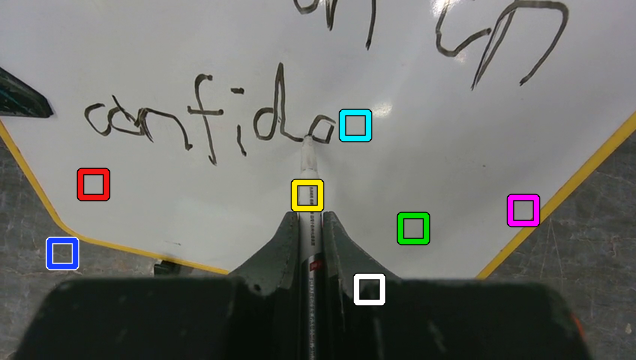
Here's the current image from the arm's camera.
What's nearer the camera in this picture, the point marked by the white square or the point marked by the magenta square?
the point marked by the white square
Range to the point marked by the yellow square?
about 5.6 inches
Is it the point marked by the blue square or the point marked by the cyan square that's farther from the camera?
the point marked by the blue square
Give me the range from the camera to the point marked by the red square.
about 9.2 inches
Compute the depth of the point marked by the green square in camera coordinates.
about 8.5 inches
